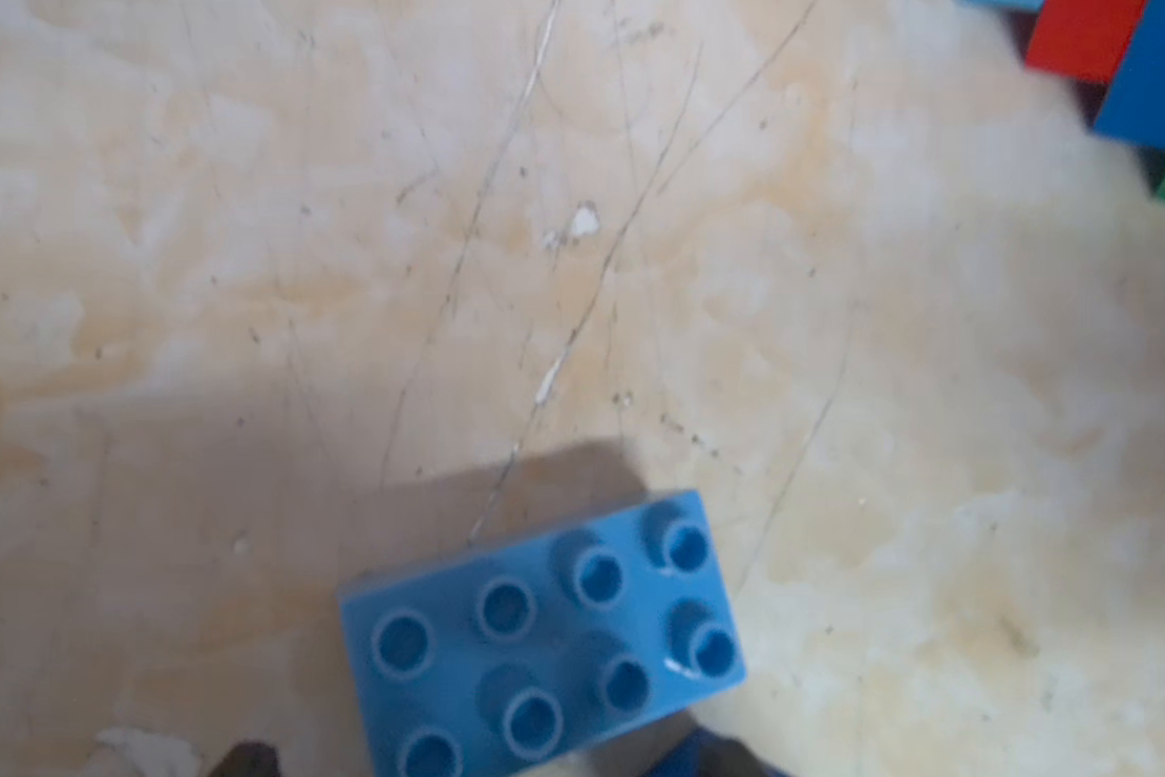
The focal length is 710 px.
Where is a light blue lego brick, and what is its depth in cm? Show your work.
Location: (517, 651)
Endpoints: (360, 706), (727, 604)
Size in the image = √((727 − 360)² + (706 − 604)²) = 381 px
Physical size ≈ 6.2 cm
Distance = focal length × physical size ÷ size in the image = 710 × 6.2 ÷ 381 = 11.6 cm
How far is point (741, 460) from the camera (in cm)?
14.7
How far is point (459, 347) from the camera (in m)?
0.136
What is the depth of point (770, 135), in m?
0.162
